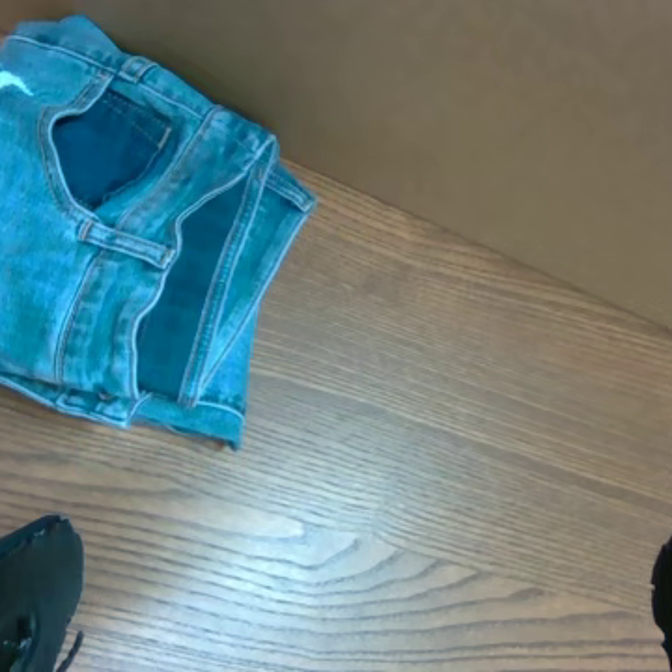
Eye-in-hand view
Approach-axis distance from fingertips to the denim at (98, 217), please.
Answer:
24.9 centimeters
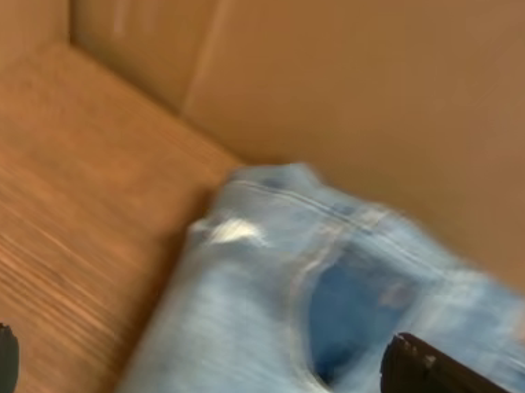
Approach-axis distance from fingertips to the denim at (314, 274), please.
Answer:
11.9 centimeters
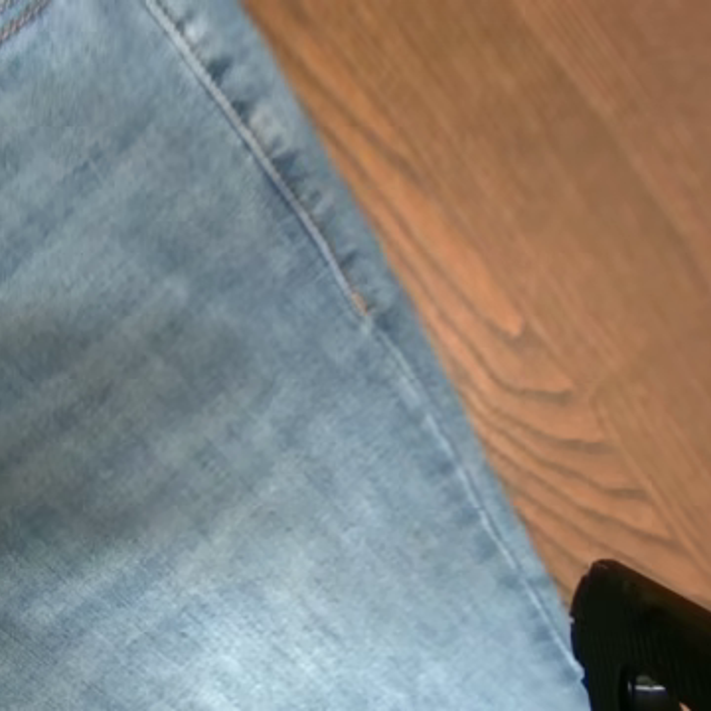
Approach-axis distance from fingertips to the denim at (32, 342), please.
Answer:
11.0 centimeters
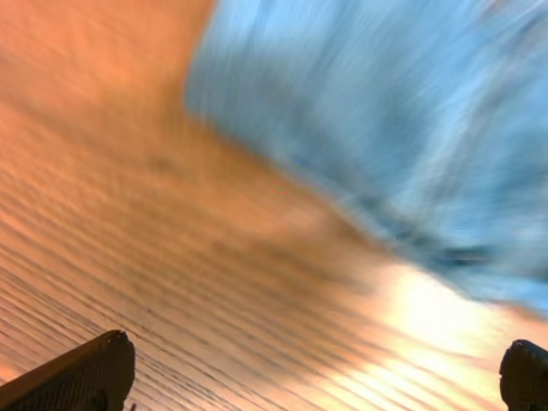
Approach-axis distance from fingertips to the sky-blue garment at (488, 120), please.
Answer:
16.2 centimeters
